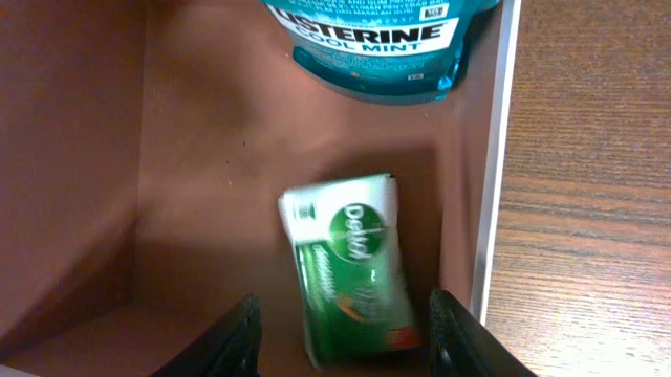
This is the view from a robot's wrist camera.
finger alignment to the container at pixel (169, 122) ... left by 10.5 centimeters; up by 1.9 centimeters
the green soap bar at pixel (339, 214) from gripper fingertips ... 8.3 centimeters
the container at pixel (169, 122) observed depth ... 21.7 centimeters
